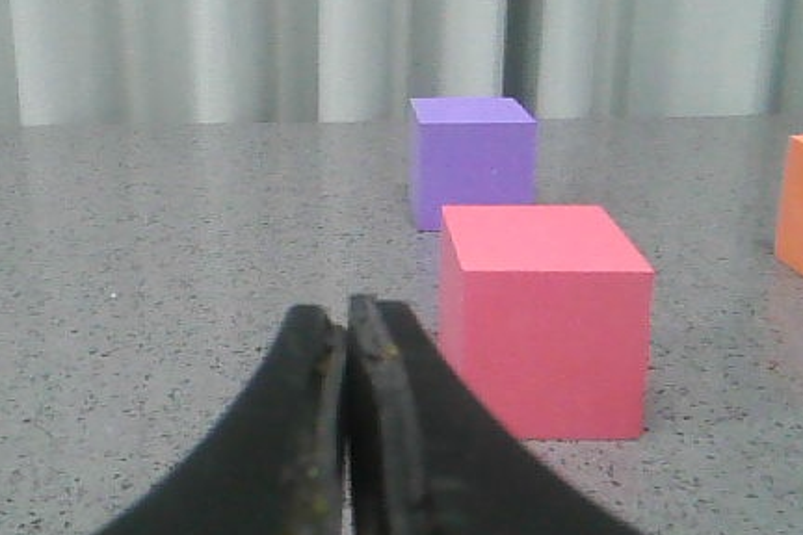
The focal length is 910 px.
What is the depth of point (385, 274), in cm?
43.3
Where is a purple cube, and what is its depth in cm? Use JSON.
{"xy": [473, 142], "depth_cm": 47.6}
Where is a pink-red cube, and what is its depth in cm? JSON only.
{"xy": [547, 285], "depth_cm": 28.8}
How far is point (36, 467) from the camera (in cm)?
29.1
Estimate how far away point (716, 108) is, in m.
0.741
